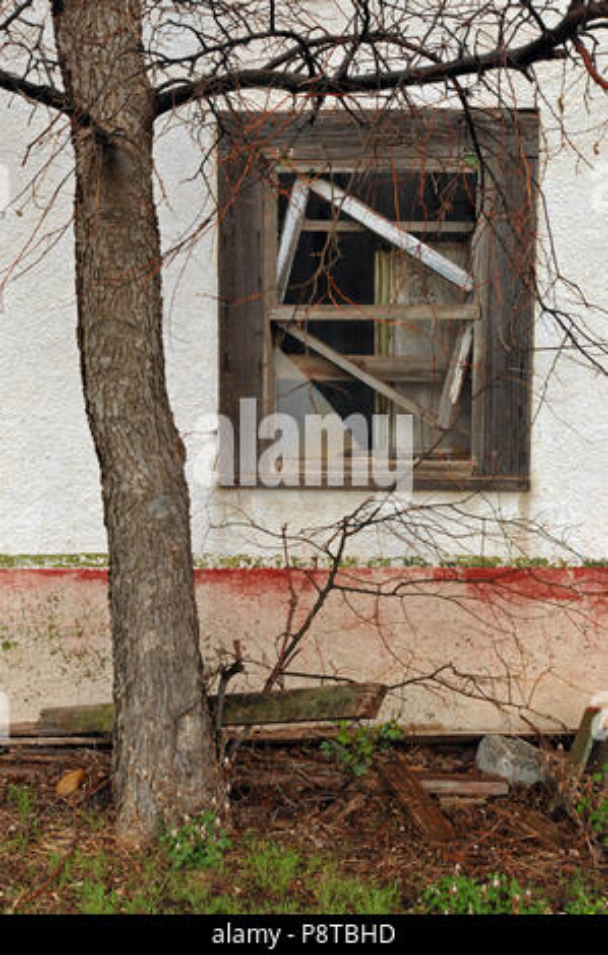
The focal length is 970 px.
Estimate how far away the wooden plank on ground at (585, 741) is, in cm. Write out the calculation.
Opposite edges: (598, 706), (571, 778)
Physical size ≈ 33.6 cm
Size in the image = sqrt((598 - 571)^2 + (778 - 706)^2) = 77 px
Distance = focal length * physical size / size in the image = 970 * 33.6 / 77 = 423.3 cm
